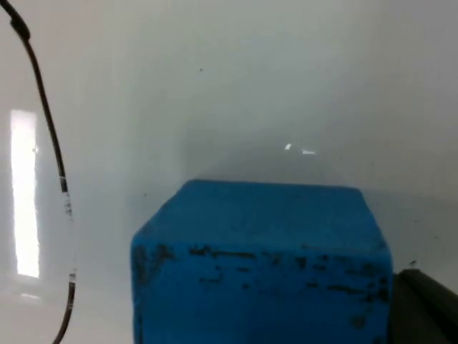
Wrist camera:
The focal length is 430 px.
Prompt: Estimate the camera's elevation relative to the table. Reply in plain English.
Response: The camera is at 130mm.

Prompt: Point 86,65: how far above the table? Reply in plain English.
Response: Its height is 0mm.

